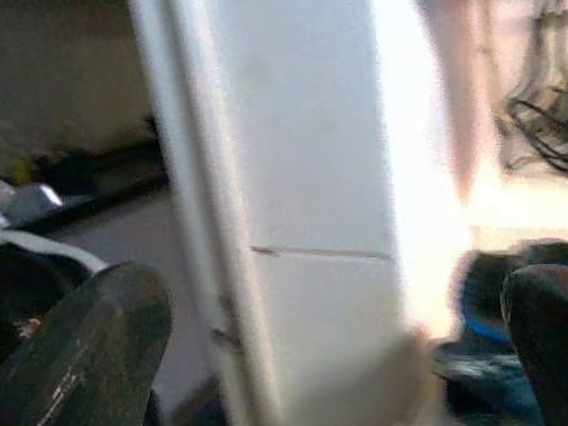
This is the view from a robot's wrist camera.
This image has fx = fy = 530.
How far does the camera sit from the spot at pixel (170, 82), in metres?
0.389 metres
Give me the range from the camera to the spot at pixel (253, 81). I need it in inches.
14.6 inches
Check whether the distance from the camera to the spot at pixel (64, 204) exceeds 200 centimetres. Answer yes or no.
No
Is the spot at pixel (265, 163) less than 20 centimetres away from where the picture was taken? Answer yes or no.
No
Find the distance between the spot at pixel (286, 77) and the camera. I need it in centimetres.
35.8 centimetres
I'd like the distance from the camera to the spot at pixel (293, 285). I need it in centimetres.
42.6 centimetres
